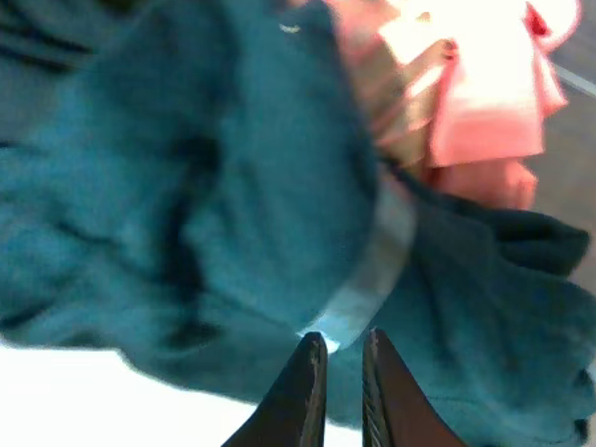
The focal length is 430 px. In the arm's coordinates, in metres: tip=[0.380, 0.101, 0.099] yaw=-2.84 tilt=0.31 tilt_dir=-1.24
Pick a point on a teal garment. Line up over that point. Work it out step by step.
Teal garment: at (151, 234)
Spot straight below the gripper: (344, 316)
Gap right in the image ≈ -0.053 m
Gap up in the image ≈ 0.024 m
Image right, in the arm's axes = (cos(yaw), sin(yaw)) = (cos(-2.84), sin(-2.84)) = (-0.955, -0.297)
Image up, in the arm's axes = (-sin(yaw), cos(yaw)) = (0.297, -0.955)
Move = gap right × image right + gap up × image up = -0.053 × (-0.955, -0.297) + 0.024 × (0.297, -0.955) = (0.058, -0.007) m
Goal = tip + move = (0.380, 0.101) + (0.058, -0.007) = (0.438, 0.094) m
Distance to move = √(0.058² + (-0.007)²) = 0.058 m
Lined up already (within 0.02 m)? 0.058 ≥ 0.02, so no
